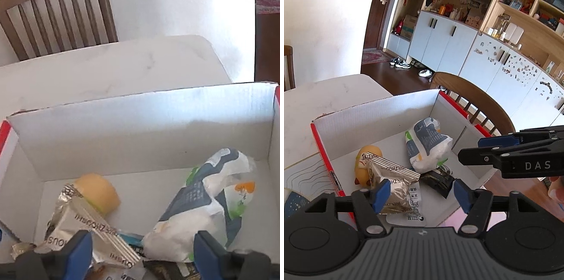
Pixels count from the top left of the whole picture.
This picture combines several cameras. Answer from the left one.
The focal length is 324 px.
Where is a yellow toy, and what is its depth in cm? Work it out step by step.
Location: (102, 197)
Edge pixels: (83, 175), (116, 210)
Size in the image = √((116 - 83)² + (210 - 175)²) = 48 px
Physical size ≈ 4.8 cm
Depth = focal length · physical size / size in the image = 324 · 4.8 / 48 = 32.4 cm
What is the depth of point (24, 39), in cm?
118.2
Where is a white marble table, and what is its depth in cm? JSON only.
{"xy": [64, 82], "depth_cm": 53.2}
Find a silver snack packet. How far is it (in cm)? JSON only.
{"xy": [95, 221], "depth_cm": 28.1}
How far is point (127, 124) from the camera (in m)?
0.32
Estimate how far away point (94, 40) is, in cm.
119.8
